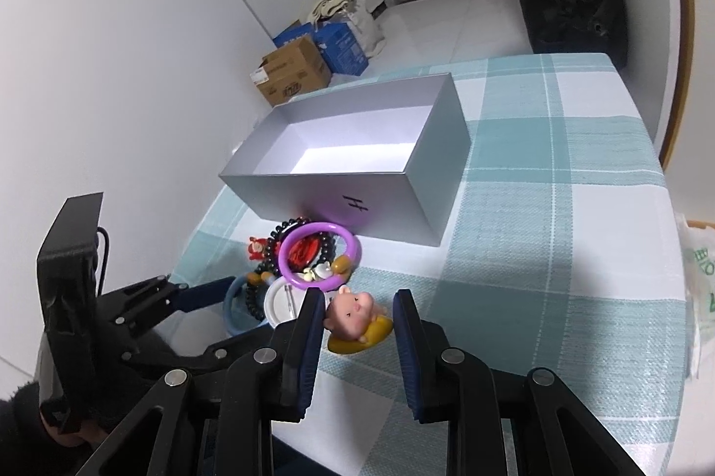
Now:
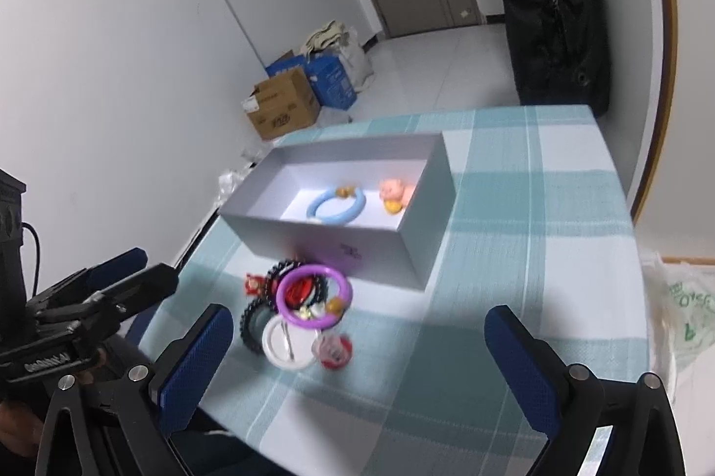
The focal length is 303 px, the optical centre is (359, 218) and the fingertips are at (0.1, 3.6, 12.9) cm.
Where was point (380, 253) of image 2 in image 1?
[388, 203]
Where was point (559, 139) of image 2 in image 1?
[579, 84]
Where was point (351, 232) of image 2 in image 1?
[355, 180]
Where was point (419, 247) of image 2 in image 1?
[430, 195]
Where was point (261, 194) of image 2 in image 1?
[265, 154]
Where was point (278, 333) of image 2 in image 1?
[281, 298]
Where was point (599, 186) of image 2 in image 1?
[626, 133]
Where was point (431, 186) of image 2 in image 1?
[441, 129]
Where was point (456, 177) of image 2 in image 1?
[471, 124]
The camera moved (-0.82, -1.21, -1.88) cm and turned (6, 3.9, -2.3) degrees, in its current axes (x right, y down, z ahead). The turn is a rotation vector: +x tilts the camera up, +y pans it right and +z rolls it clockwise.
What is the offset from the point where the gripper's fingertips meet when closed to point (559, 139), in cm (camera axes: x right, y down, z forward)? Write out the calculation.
Match in image 1: (579, 84)
Lens distortion: too large to triangulate
Estimated depth ≈ 24.1 cm
Right of the camera ≈ 19.5 cm
Down from the camera ≈ -7.8 cm
Offset = (right, down, depth) - fingertips = (19.5, -7.8, 24.1) - (0.1, 3.6, 12.9) = (19.4, -11.4, 11.2) cm
Would the fingertips close on that exact spot? no
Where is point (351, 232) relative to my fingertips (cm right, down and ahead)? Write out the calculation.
Match in image 1: (355, 180)
Lens distortion: small
Corrected for the turn = (355, 180) rotated by (-6, -3.9, 2.3) degrees = (335, 211)
Parallax in y = 211 - 232 = -21 px
Pixels from centre = 211 - 218 = -7 px
Depth = (focal length * move down - pixels from centre * move ahead) / parallax = (303 * (-1.21) - (-7) * (-1.88)) / (-21) = (-366.63 - 13.16) / (-21) = -379.79 / (-21) = 18.1 cm
Right of the camera = (x - centre x) * depth / focal length = (351 - 359) * 18.1 / 303 = -0.5 cm
Down from the camera = (y - centre y) * depth / focal length = (232 - 218) * 18.1 / 303 = 0.8 cm
Offset = (right, down, depth) - fingertips = (-0.5, 0.8, 18.1) - (0.1, 3.6, 12.9) = (-0.6, -2.8, 5.2) cm
Would the fingertips close on that exact spot? no
